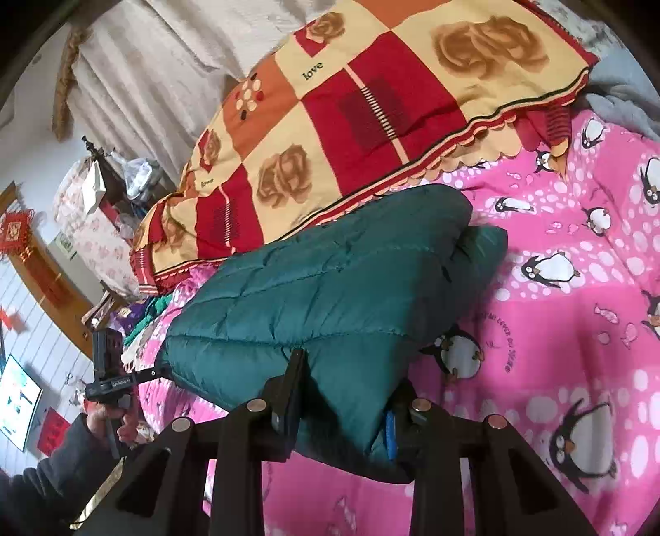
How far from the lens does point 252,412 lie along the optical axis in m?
0.07

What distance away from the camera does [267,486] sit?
167mm

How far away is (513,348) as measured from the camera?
0.13 m

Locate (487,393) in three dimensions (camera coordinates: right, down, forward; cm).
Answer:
(9.4, 6.1, 12.4)

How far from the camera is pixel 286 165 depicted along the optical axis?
0.54 m

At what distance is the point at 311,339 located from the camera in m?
0.13

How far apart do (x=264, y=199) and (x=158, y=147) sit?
3.289 ft

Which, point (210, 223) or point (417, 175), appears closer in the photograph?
point (417, 175)

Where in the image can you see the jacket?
[330,297]

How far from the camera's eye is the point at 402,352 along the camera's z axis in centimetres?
9.6

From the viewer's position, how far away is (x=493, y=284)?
182 millimetres

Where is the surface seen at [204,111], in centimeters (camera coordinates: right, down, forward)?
(-59.8, -84.2, 85.4)

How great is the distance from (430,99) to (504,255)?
0.32m

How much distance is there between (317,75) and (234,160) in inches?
14.35

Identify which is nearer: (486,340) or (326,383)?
(326,383)

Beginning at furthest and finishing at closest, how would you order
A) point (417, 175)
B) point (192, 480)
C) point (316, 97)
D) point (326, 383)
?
1. point (316, 97)
2. point (417, 175)
3. point (326, 383)
4. point (192, 480)

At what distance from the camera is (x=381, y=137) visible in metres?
0.39

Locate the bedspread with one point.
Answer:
[578, 330]

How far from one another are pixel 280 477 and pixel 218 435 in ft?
0.48
